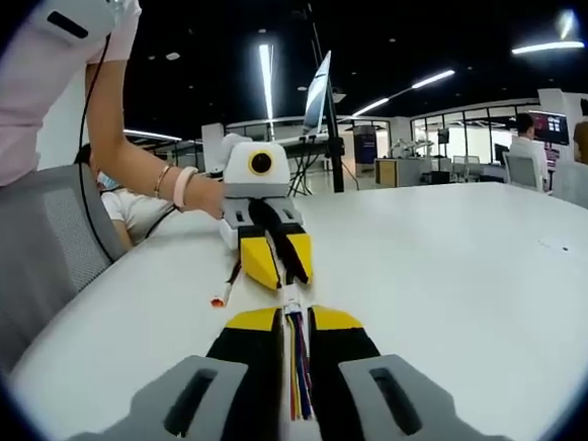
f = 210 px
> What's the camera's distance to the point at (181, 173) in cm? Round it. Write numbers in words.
Twenty-eight centimetres
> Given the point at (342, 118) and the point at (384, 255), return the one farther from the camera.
The point at (342, 118)
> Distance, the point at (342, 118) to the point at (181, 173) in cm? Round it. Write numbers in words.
Five hundred fifty-five centimetres
